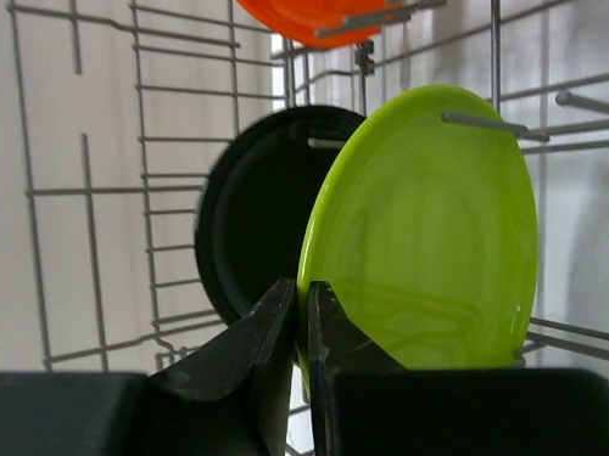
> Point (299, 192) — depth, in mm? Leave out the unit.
264
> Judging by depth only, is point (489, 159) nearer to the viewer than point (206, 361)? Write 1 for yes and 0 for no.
0
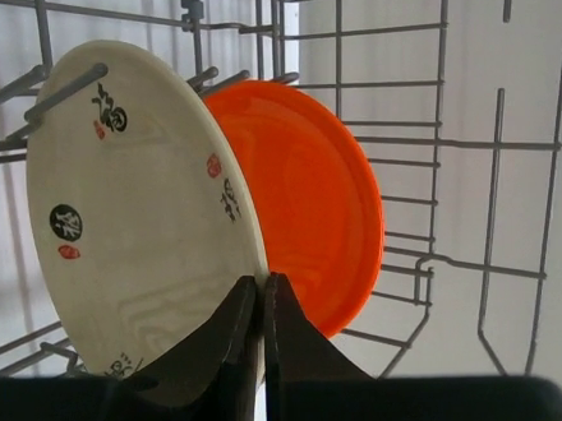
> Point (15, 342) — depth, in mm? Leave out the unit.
274
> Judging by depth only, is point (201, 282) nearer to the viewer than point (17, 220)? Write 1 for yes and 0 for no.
1
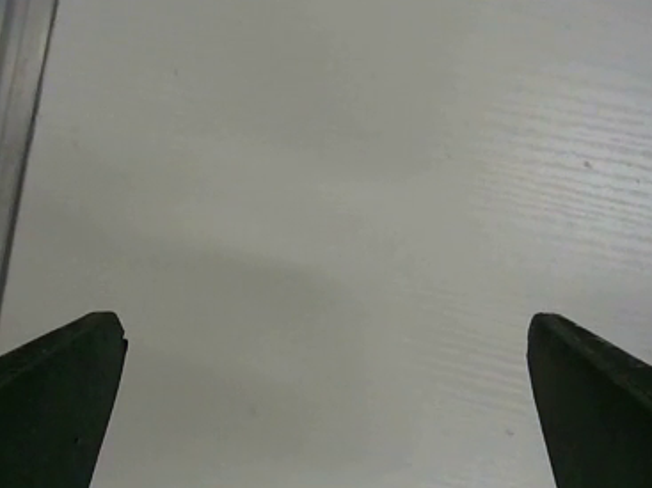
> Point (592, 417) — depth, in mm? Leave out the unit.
109
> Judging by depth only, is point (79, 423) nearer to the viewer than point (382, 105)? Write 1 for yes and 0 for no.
1
